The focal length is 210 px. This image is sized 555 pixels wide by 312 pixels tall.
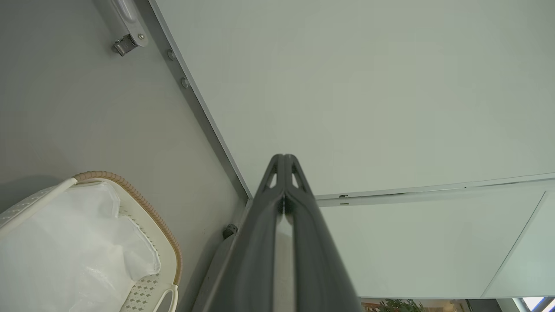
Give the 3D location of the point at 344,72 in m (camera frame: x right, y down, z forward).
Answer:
(0.184, -0.213, 0.583)

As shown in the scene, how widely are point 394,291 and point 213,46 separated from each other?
5.363 ft

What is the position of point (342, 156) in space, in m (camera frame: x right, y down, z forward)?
(0.232, 0.024, 0.756)

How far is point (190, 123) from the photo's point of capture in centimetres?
75.7

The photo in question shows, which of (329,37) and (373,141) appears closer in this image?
(329,37)

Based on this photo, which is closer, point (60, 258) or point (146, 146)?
point (60, 258)

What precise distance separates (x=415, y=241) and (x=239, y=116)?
0.969m

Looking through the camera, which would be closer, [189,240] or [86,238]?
[86,238]

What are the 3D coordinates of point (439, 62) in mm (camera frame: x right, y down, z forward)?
(409, -221, 521)

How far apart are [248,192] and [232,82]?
1.639ft

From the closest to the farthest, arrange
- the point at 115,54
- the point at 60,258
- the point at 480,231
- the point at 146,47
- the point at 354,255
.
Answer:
1. the point at 60,258
2. the point at 115,54
3. the point at 146,47
4. the point at 480,231
5. the point at 354,255

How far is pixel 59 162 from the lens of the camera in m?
0.381

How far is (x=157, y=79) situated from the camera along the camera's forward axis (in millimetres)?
636

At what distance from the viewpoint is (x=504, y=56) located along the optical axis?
482 millimetres

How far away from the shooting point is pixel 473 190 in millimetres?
744

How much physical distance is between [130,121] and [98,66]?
0.141m

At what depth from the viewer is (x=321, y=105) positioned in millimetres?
654

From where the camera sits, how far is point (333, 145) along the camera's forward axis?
2.411 feet

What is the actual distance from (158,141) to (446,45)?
0.798 meters

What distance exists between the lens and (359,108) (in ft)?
2.094

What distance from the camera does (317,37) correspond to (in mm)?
543

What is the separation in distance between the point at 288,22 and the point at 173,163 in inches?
20.53

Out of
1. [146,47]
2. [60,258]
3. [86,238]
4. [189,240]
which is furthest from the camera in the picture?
[189,240]
